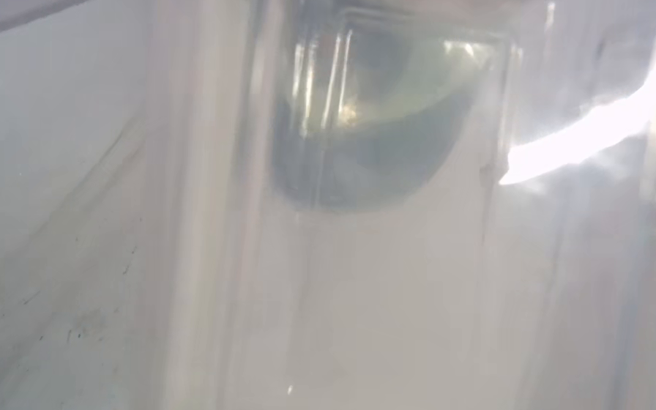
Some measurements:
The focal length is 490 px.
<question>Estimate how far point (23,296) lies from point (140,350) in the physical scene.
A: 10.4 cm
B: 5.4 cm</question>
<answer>A: 10.4 cm</answer>
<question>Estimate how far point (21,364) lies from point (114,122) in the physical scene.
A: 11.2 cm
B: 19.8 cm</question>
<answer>B: 19.8 cm</answer>
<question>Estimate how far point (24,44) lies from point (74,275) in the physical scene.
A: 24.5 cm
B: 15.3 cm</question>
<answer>A: 24.5 cm</answer>
